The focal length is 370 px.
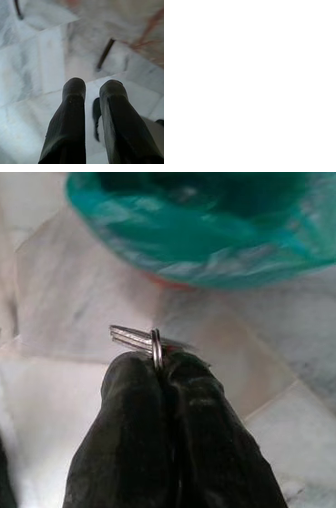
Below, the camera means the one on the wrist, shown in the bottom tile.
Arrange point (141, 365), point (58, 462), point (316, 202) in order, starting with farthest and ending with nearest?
point (58, 462) > point (316, 202) > point (141, 365)

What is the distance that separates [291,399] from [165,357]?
621 millimetres

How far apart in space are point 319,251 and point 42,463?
1.837ft

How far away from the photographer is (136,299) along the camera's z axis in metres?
0.669

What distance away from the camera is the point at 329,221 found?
15.22 inches

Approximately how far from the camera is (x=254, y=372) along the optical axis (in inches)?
26.20

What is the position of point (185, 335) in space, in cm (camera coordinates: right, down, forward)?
(2.9, -0.8, 66.7)

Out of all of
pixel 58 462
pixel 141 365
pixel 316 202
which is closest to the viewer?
pixel 141 365

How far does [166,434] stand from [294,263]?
1.181ft

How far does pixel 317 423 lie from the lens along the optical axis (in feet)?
2.174

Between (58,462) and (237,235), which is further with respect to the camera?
(58,462)

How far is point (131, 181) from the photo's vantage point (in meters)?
0.509

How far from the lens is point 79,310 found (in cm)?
66.6

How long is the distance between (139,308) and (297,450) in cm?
37.5

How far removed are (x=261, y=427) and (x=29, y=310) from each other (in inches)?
18.58

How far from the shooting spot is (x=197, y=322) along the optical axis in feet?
2.191

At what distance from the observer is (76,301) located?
66.7 centimetres

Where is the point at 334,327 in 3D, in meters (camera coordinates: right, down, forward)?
(0.288, -0.022, 0.671)

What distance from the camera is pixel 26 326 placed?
0.662 m

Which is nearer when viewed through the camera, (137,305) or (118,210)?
(118,210)

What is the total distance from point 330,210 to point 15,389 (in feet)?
1.857

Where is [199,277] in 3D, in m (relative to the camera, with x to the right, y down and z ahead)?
(0.033, -0.065, 0.395)

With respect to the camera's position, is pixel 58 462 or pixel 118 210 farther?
pixel 58 462
